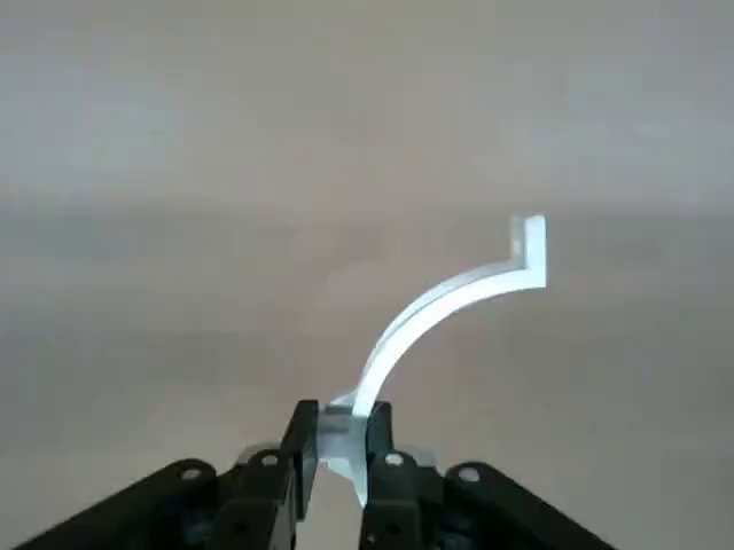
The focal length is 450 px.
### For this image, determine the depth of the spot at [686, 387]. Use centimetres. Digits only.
28.9

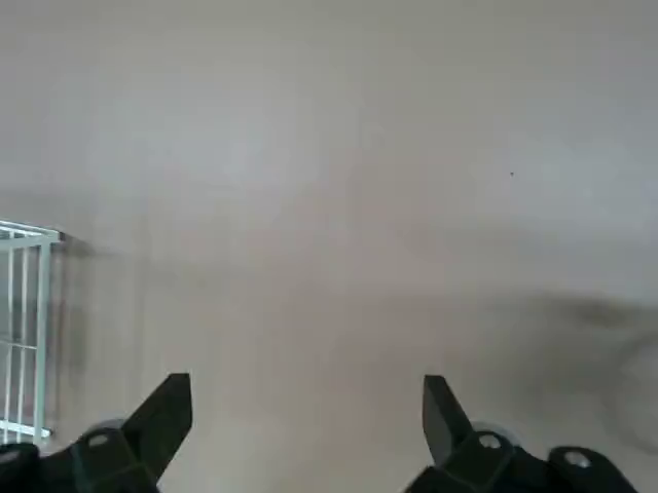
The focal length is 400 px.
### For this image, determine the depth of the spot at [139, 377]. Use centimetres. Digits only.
54.9

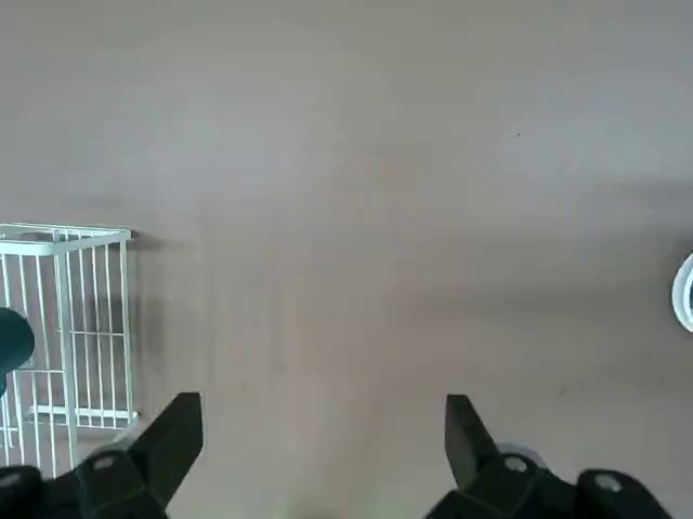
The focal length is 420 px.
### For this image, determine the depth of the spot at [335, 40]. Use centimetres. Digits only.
57.3

